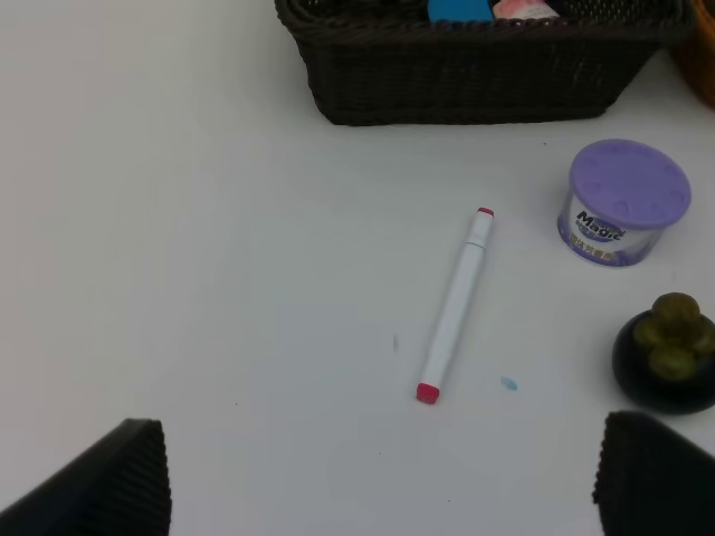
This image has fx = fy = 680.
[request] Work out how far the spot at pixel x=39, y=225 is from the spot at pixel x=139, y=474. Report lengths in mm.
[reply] A straight line from the spot at pixel x=39, y=225 to the spot at pixel x=139, y=474 would be 421 mm long.
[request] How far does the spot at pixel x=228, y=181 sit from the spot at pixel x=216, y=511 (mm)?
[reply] The real-world distance between the spot at pixel x=216, y=511 and the spot at pixel x=228, y=181 is approximately 247 mm.
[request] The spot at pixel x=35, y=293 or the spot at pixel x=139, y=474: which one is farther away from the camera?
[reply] Looking at the spot at pixel x=35, y=293 and the spot at pixel x=139, y=474, the one further back is the spot at pixel x=35, y=293.
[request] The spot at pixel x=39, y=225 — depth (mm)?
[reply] The distance between the lens and the spot at pixel x=39, y=225 is 478 mm.
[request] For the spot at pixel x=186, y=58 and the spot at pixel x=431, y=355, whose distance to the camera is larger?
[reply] Ranking the spot at pixel x=186, y=58 and the spot at pixel x=431, y=355 by depth, the farther comes out as the spot at pixel x=186, y=58.
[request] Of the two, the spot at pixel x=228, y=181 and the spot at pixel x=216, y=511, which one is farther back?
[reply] Between the spot at pixel x=228, y=181 and the spot at pixel x=216, y=511, the one lying at greater depth is the spot at pixel x=228, y=181.
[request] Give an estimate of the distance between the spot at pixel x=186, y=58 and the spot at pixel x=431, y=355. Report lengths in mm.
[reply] In the real scene, the spot at pixel x=186, y=58 and the spot at pixel x=431, y=355 are separated by 361 mm, point to point.
